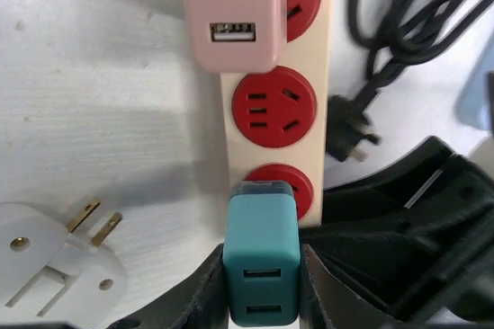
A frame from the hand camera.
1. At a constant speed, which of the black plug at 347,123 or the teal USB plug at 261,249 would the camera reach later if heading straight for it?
the black plug
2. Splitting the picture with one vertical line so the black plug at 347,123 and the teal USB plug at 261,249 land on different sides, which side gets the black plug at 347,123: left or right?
right
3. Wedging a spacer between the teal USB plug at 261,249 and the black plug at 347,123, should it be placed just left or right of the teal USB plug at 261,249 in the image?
right
